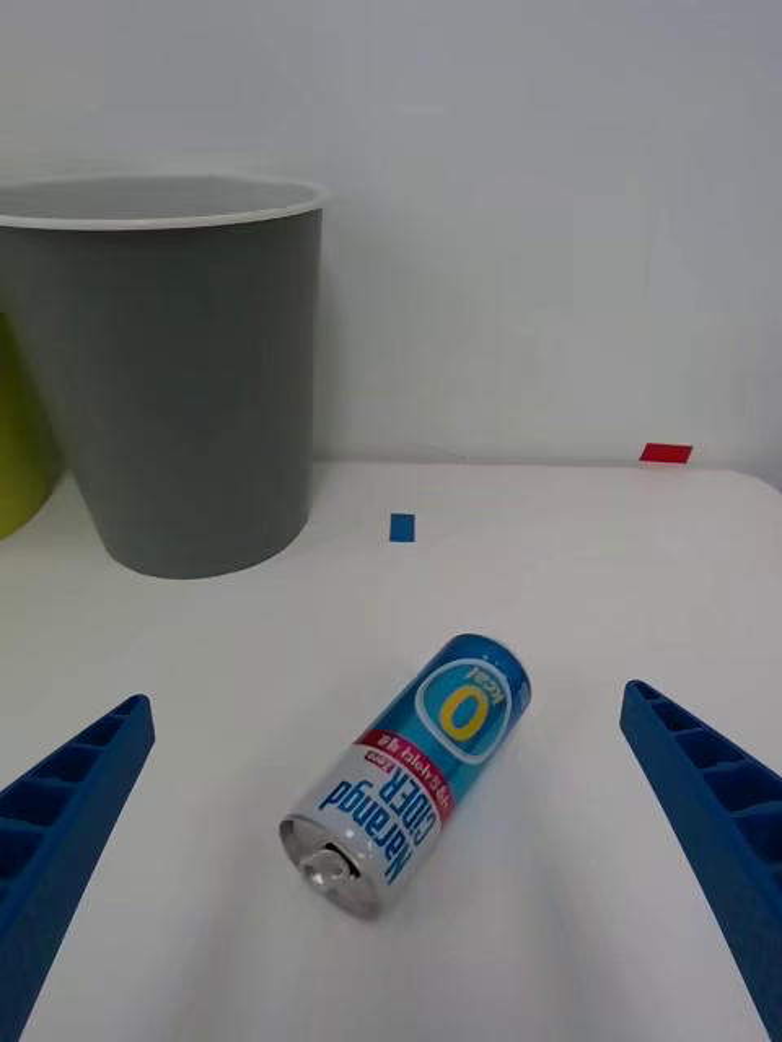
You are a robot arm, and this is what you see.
the small blue metal drink can at (409, 772) breadth ... 49 mm
the small blue metal drink can at (409, 772) depth (from camera) ... 261 mm
the small blue metal drink can at (409, 772) span ... 138 mm
